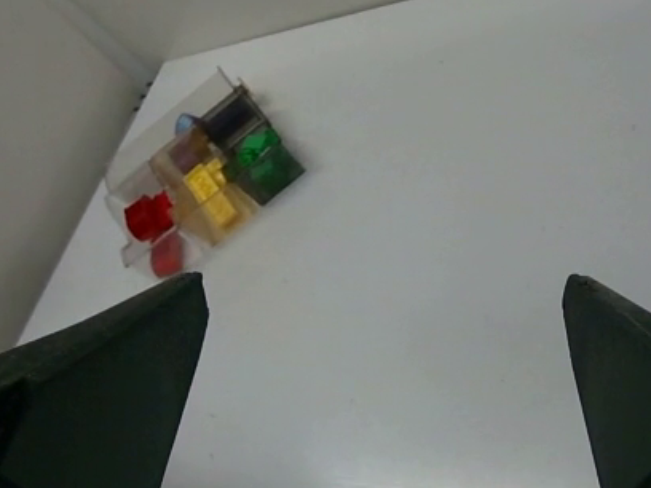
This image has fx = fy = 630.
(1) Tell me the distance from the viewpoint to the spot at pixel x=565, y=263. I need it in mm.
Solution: Roughly 553 mm.
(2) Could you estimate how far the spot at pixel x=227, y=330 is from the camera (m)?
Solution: About 0.732 m.
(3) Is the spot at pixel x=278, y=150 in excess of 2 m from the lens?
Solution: No.
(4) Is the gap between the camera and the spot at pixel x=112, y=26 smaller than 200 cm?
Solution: Yes.
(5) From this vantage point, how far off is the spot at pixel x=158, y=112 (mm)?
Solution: That's 1075 mm.
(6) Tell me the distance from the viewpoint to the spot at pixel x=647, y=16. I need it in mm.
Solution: 646 mm, roughly.
